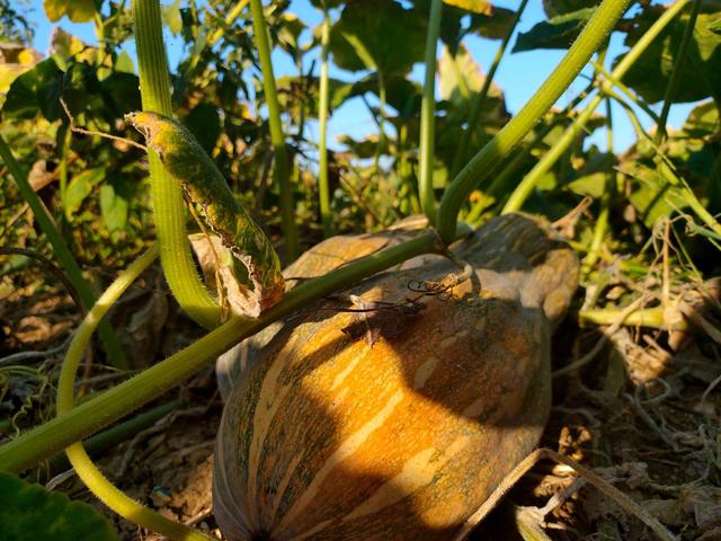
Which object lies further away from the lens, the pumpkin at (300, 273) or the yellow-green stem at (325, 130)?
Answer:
The yellow-green stem is more distant.
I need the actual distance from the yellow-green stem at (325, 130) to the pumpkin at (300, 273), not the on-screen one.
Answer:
Around 9.8 inches.
